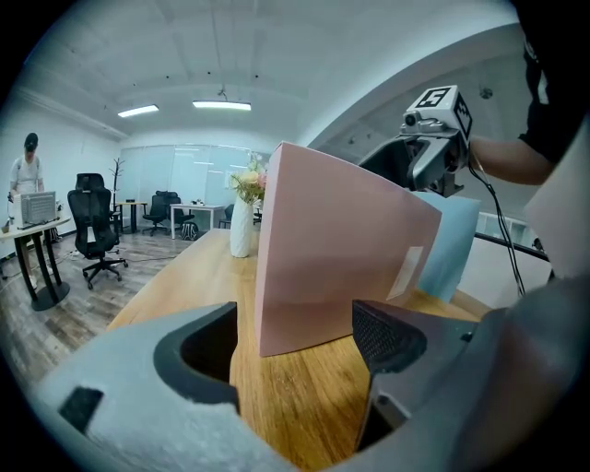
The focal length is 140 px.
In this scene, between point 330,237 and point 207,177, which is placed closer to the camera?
point 330,237

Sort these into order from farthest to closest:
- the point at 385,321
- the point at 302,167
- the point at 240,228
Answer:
1. the point at 240,228
2. the point at 302,167
3. the point at 385,321

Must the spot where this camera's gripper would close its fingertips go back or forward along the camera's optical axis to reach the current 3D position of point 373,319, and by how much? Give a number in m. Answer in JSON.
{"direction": "back", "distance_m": 0.046}

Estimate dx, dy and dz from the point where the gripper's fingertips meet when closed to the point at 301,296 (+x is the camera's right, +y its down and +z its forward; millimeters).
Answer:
(-1, 11, 24)

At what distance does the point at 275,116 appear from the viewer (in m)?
3.250

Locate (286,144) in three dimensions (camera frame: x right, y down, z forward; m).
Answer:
(-0.006, -0.067, 0.093)

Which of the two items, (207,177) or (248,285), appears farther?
(207,177)

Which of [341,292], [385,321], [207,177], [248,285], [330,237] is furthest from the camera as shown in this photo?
[207,177]

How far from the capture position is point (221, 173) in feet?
11.006

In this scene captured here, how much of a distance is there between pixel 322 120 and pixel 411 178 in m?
2.483

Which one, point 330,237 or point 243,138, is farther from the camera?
point 243,138

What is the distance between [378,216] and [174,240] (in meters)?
3.563

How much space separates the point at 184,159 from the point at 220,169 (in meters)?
1.114

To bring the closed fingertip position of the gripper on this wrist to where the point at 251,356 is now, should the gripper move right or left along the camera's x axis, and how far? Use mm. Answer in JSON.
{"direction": "left", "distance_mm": 63}

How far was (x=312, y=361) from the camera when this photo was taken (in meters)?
0.141

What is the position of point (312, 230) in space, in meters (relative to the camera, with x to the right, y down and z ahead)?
(0.016, -0.002, 0.118)

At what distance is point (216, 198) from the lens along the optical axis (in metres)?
3.439

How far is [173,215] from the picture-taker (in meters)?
2.423

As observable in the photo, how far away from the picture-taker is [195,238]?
2702mm

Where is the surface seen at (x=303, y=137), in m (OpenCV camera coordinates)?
(0.205, -2.150, 2.744)

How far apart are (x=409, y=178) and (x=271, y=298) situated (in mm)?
185

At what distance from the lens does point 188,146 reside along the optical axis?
2908 mm

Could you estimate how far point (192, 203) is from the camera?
293.9cm

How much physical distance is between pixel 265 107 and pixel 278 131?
0.782 m

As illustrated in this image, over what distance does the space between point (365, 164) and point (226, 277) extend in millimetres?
361

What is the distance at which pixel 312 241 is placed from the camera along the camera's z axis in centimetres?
12.1

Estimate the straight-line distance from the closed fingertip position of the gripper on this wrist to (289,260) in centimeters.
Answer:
3.4
